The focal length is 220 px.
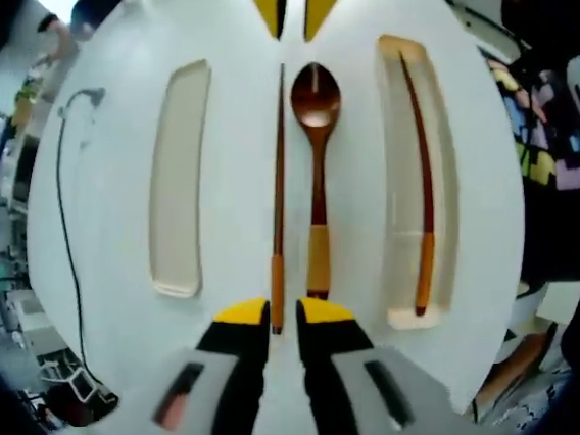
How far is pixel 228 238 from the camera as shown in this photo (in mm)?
159

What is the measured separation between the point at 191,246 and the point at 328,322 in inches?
5.06

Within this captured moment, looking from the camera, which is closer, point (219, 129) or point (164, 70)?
point (219, 129)

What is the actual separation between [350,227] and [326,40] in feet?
0.606

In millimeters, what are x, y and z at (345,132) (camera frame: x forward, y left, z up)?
(150, -43, 64)

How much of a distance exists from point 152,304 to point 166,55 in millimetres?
311

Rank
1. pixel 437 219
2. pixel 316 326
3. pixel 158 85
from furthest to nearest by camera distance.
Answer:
pixel 158 85 → pixel 437 219 → pixel 316 326

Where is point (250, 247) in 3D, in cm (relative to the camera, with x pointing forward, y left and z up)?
(15.5, 2.9, -2.2)

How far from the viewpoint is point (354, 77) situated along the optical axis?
15.2 cm

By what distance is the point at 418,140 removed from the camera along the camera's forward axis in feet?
0.457

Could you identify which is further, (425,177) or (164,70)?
(164,70)

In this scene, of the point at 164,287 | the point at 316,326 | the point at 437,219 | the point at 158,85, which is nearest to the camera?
the point at 316,326

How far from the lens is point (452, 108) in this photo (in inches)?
5.33

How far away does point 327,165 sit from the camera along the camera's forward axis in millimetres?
151

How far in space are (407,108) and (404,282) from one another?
0.138 meters

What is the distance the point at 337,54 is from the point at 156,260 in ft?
0.847

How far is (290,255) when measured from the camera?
0.494 feet

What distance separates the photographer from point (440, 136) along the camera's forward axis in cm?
13.6

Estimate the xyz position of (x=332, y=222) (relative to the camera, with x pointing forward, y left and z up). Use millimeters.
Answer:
(147, -30, -3)

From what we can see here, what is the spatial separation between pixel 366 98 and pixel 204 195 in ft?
0.512

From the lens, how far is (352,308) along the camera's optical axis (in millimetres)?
141

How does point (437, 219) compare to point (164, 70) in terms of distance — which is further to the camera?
point (164, 70)

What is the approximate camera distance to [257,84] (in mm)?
165
